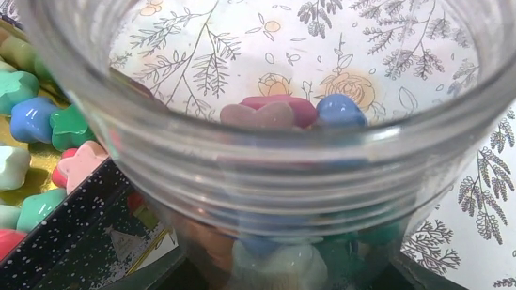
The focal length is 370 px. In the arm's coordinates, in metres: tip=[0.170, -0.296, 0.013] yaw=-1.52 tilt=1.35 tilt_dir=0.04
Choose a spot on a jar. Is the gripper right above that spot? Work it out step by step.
Jar: at (439, 60)
Where the gripper would land: (289, 249)
Offset right in the picture ≈ 0.083 m
Offset up in the picture ≈ 0.111 m
Picture right, in the arm's axes = (cos(yaw), sin(yaw)) = (cos(-1.52), sin(-1.52)) = (0.051, -0.999)
Picture up, in the arm's axes = (-sin(yaw), cos(yaw)) = (0.999, 0.051)
Move = offset right × picture right + offset up × picture up = 0.083 × (0.051, -0.999) + 0.111 × (0.999, 0.051) = (0.115, -0.077) m
Goal = tip + move = (0.170, -0.296) + (0.115, -0.077) = (0.285, -0.373) m
Distance to move = √(0.115² + (-0.077)²) = 0.138 m
Lined up (within 0.02 m)? 0.138 ≥ 0.02, so no
